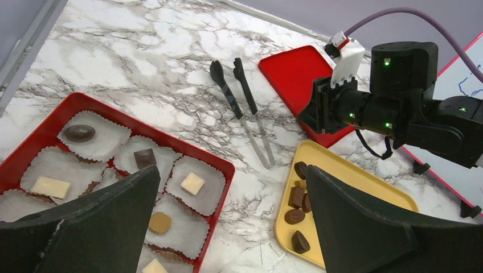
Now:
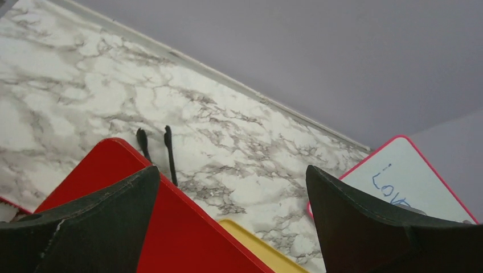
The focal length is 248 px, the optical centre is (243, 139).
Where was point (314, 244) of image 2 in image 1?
[398, 167]
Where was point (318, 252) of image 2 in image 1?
[405, 174]
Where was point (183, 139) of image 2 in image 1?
[251, 74]
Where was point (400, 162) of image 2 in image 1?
out of view
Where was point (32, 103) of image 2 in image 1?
[118, 50]
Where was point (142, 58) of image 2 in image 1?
[198, 7]
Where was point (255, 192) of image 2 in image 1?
hidden
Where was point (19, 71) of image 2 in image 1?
[102, 25]
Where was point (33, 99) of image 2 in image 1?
[118, 46]
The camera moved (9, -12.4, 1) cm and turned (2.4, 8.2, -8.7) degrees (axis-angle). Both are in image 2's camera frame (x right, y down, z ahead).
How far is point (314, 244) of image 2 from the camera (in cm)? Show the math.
Same point in image 1: (398, 167)
Lens distortion: small
With the camera's turn undone = (398, 167) rotated by (-2.4, -8.2, 8.7) degrees = (347, 194)
Disparity in y = 194 − 244 = -50 px
Pixels from centre = 194 − 139 = 55 px
Depth = (focal length × move down − pixels from centre × move ahead) ÷ disparity = (248 × (-12.4) − 55 × 1) ÷ (-50) = (-3075.2 − 55) ÷ (-50) = -3130.2 ÷ (-50) = 62.6 cm
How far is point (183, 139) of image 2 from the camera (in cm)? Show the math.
Same point in image 1: (251, 74)
Lens distortion: small
With the camera's turn undone = (251, 74) rotated by (-2.4, -8.2, 8.7) degrees = (225, 84)
Disparity in y = 84 − 139 = -55 px
Pixels from centre = 84 − 139 = -55 px
Depth = (focal length × move down − pixels from centre × move ahead) ÷ disparity = (248 × (-12.4) − (-55) × 1) ÷ (-55) = (-3075.2 − (-55)) ÷ (-55) = -3020.2 ÷ (-55) = 54.9 cm
